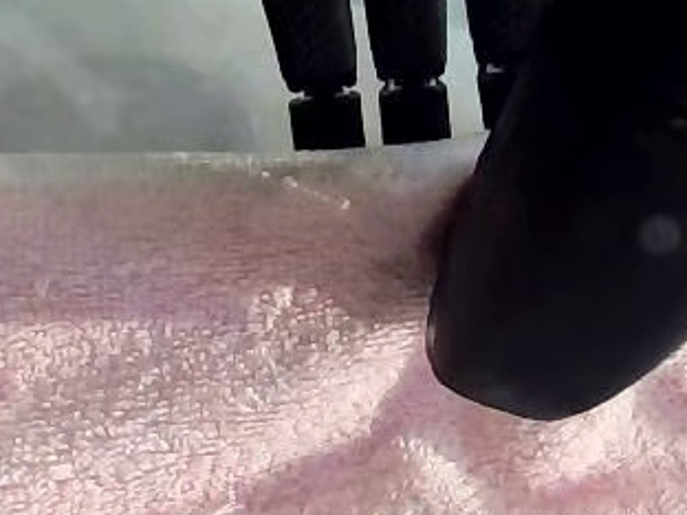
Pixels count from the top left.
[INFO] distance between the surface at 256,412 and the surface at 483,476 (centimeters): 3.8
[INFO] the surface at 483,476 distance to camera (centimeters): 11.2
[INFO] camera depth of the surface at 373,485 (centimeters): 11.0
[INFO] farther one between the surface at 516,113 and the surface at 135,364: surface at 135,364
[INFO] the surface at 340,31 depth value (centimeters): 11.1
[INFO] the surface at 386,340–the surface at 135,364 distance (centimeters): 3.7
